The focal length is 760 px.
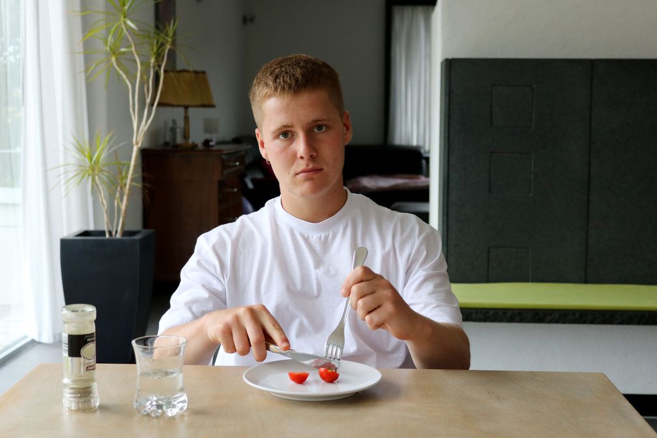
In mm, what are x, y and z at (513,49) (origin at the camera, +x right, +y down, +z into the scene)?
(739, -674, 3023)

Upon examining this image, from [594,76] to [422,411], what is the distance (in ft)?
7.28

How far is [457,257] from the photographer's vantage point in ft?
10.0

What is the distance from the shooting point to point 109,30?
4176 mm

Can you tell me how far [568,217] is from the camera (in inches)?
118

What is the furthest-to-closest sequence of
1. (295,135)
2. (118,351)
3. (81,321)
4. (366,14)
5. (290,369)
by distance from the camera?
(366,14) → (118,351) → (295,135) → (290,369) → (81,321)

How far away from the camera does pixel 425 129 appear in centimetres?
966

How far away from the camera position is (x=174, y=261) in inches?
200

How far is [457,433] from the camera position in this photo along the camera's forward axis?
3.27ft

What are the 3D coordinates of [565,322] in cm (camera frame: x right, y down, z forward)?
(84, 37, 270)

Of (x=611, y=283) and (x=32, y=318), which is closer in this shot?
(x=611, y=283)

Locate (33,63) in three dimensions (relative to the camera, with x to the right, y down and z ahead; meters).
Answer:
(-1.38, -0.73, 3.54)

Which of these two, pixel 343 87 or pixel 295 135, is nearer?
pixel 295 135

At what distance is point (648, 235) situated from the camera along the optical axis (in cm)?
298

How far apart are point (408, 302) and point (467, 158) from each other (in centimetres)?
155

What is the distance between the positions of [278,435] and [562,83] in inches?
92.0

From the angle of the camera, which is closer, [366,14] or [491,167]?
[491,167]

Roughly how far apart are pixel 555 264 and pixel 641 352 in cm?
48

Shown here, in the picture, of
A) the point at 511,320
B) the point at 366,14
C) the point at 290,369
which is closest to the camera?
the point at 290,369

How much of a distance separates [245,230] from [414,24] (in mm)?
8383

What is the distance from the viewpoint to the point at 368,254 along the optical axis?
1611 mm

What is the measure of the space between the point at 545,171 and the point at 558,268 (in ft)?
1.29

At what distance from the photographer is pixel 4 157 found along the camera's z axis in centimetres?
342
